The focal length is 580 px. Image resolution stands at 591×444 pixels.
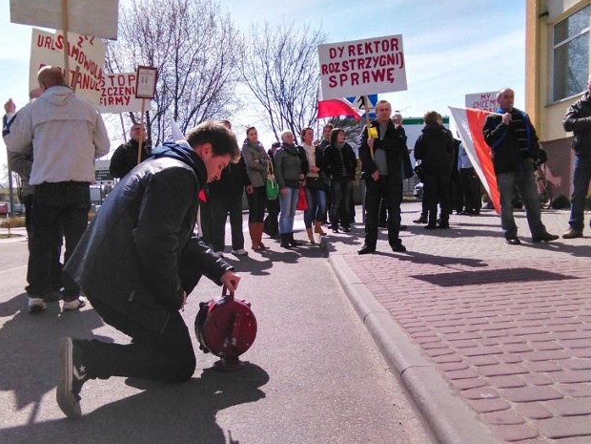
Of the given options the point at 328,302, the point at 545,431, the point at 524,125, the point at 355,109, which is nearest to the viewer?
the point at 545,431

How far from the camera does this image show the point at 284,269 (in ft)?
24.7

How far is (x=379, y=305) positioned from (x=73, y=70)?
596 cm

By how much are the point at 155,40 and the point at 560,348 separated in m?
28.3

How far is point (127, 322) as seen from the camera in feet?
10.2

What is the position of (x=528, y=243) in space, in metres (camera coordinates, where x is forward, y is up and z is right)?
(8.18, -0.31, 3.30)

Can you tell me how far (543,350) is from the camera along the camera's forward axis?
343cm

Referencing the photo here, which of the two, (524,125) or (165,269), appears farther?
(524,125)

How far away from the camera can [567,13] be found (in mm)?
15812

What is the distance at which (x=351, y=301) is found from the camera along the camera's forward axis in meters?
5.42

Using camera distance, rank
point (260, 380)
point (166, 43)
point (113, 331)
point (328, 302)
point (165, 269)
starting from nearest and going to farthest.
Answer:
point (165, 269) < point (260, 380) < point (113, 331) < point (328, 302) < point (166, 43)

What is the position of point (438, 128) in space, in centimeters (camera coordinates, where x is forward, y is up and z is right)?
(1054, 170, 261)

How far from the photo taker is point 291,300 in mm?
5697

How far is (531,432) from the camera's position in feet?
7.88

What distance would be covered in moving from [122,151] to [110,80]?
435 cm

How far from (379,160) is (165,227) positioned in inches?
212

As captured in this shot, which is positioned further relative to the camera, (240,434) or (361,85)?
(361,85)

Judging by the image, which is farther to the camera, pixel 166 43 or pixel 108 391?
pixel 166 43

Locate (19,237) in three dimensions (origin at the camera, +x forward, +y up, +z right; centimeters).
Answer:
(1916, -51, -916)

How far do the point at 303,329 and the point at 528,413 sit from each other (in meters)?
2.24

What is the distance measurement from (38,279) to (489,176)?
6.88 meters

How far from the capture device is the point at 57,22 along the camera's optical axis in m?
6.04

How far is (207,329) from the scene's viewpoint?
3.50 metres
